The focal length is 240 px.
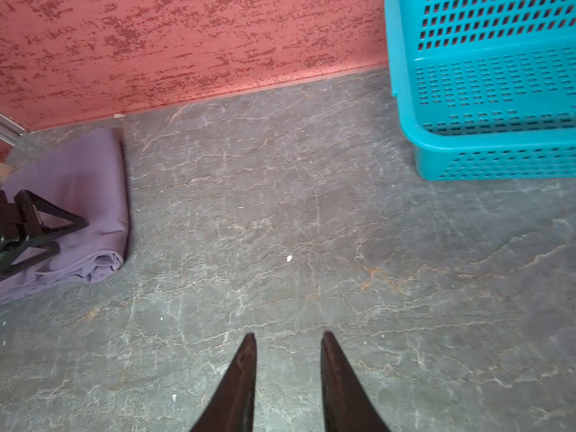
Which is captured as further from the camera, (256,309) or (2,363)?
(2,363)

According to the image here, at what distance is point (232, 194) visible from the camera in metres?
0.346

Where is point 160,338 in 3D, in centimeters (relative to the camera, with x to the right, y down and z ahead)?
(-15.1, 13.4, 28.7)

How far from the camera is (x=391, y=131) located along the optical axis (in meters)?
0.324

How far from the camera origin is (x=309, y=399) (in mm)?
232

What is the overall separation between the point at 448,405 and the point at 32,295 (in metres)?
0.536

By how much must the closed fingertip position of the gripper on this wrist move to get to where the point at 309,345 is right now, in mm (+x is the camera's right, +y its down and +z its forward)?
(24, 74, 154)

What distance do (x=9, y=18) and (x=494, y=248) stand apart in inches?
28.11

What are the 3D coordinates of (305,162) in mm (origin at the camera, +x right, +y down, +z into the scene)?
(24, -70, 338)

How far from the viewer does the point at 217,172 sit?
368 mm

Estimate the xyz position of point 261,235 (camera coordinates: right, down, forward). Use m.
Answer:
(-0.035, 0.022, 0.311)

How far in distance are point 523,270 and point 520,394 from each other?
98 mm

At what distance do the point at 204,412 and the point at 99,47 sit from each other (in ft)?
1.769

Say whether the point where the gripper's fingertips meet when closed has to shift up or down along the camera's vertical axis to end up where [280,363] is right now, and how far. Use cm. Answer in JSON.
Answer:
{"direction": "down", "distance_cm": 9.1}

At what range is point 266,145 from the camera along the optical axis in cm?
36.6

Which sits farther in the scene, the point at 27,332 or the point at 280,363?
the point at 27,332

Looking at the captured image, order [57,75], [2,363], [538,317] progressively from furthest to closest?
[57,75]
[2,363]
[538,317]

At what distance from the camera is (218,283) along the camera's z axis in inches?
11.73

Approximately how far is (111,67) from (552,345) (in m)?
0.678

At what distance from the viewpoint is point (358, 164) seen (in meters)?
0.317

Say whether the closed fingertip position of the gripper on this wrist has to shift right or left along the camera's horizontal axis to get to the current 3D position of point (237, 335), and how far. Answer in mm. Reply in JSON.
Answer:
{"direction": "left", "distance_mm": 53}

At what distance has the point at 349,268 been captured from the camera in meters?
0.269

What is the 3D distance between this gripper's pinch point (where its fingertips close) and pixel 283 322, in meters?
0.178

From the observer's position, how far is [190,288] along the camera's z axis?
0.303m

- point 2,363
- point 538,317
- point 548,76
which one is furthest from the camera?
point 2,363

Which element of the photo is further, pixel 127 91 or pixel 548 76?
pixel 127 91

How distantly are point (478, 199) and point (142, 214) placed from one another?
0.443 metres
